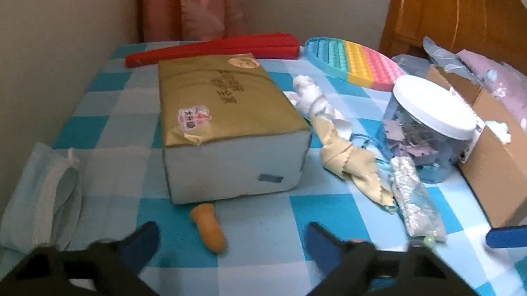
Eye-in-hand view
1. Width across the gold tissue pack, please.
Something like 8.9 cm.
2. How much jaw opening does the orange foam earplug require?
Roughly 1.4 cm.
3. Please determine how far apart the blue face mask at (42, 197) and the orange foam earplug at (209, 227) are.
roughly 11.2 cm
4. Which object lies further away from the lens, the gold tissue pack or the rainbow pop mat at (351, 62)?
The rainbow pop mat is farther.
